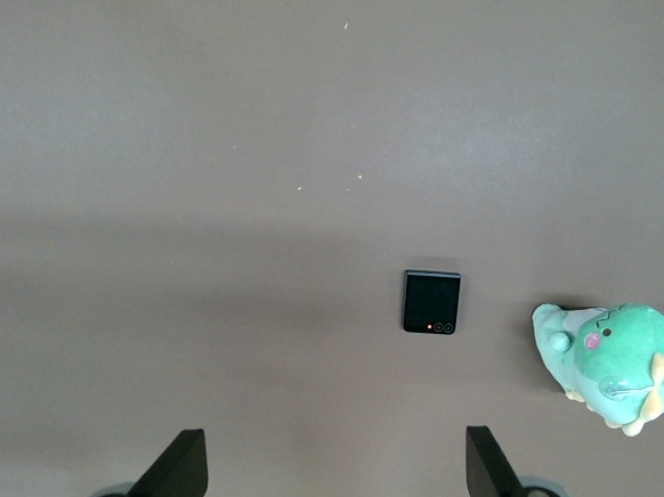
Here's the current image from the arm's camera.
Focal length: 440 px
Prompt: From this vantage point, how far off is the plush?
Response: 0.427 meters

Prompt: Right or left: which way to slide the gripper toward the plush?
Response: Right

